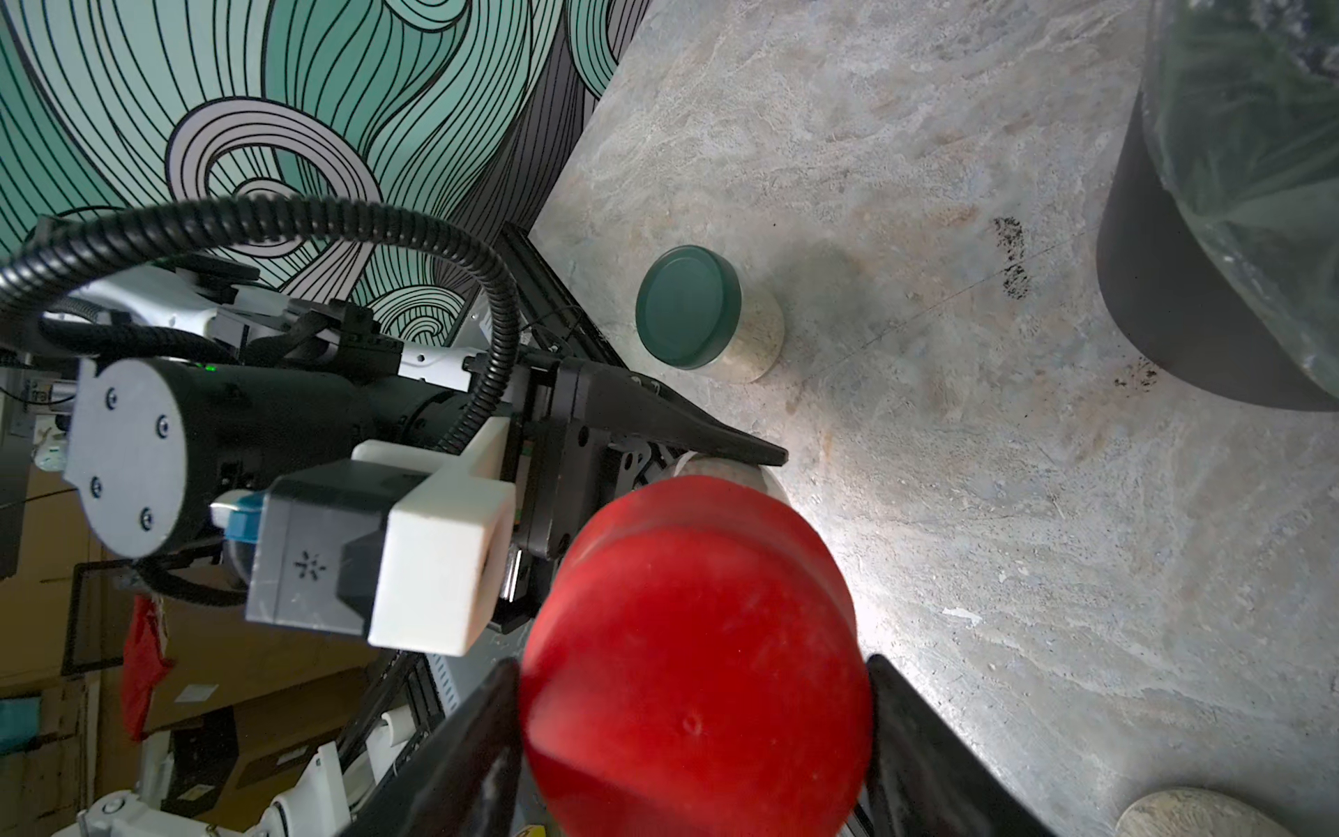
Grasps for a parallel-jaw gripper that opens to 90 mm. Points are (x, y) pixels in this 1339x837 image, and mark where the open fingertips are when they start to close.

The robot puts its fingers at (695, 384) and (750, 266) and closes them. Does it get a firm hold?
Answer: Yes

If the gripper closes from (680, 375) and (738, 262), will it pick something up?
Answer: Yes

